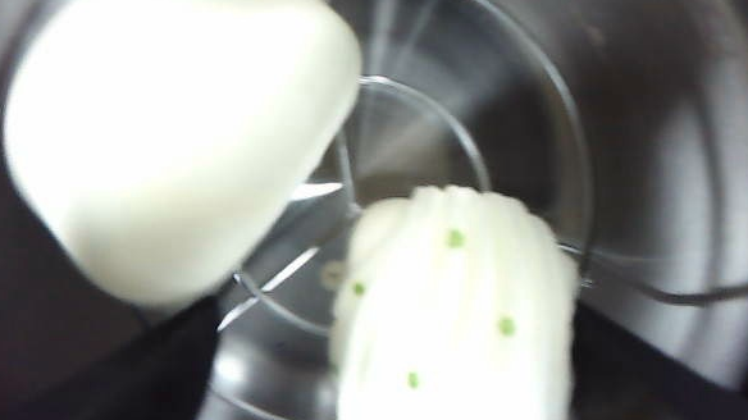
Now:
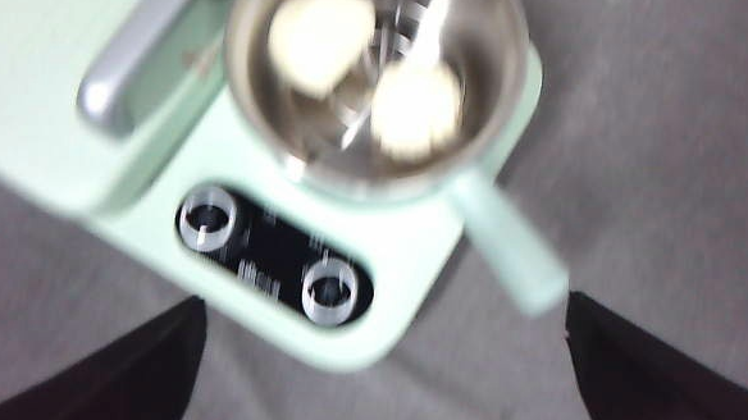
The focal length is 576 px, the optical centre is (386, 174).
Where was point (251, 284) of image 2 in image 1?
out of view
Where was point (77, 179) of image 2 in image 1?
out of view
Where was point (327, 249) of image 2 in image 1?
out of view
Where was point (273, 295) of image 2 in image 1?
out of view
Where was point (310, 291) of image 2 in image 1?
out of view
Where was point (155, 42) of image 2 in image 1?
out of view
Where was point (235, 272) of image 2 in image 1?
out of view
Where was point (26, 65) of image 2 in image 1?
out of view
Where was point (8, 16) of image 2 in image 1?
out of view
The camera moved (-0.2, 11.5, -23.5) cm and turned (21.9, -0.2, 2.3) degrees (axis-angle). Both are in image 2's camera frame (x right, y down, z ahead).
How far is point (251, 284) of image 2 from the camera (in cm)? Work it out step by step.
Match in image 1: out of view, so can't triangulate
Depth ~ 35.3 cm
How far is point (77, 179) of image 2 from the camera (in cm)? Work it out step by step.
Match in image 1: out of view, so can't triangulate
Depth ~ 33.1 cm
